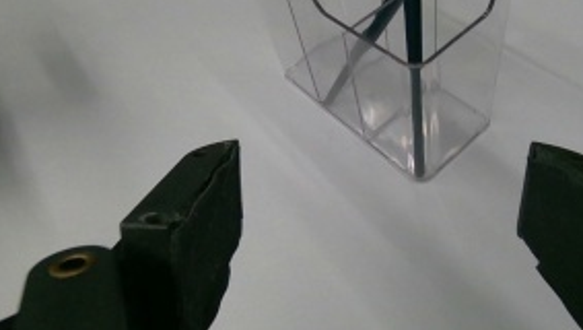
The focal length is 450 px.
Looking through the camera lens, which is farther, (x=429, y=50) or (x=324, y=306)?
(x=429, y=50)

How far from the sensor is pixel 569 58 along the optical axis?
0.25 meters

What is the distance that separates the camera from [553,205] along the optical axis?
82 mm

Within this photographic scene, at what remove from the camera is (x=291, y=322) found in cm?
20.9

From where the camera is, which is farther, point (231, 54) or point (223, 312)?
point (231, 54)

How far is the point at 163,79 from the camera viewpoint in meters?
0.33

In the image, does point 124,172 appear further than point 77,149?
No

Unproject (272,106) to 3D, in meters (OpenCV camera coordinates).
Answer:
(-0.011, -0.038, 0.287)

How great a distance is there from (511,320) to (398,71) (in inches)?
4.49

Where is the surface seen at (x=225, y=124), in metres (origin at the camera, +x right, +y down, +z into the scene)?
(-0.041, -0.026, 0.289)

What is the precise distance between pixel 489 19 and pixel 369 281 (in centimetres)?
12.6

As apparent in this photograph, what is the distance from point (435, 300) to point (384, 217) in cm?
4.7

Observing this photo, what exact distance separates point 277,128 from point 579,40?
19.5 cm

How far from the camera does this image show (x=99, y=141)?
0.31 meters

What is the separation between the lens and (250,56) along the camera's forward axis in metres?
0.32

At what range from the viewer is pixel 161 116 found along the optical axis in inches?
12.17

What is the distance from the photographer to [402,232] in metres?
0.22
